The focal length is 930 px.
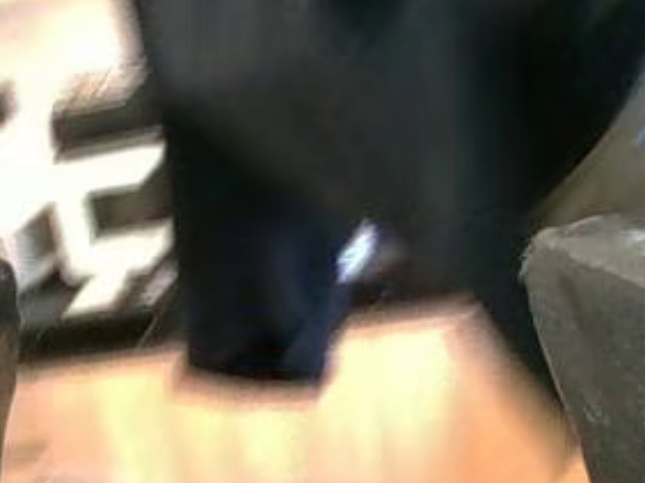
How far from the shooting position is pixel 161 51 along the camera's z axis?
0.492 metres

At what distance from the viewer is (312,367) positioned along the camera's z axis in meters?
0.594

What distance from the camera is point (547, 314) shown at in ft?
0.332

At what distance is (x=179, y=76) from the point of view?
19.07 inches

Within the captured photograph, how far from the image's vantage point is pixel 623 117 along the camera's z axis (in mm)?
351

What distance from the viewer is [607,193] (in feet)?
1.169

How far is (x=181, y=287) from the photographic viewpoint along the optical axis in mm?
578
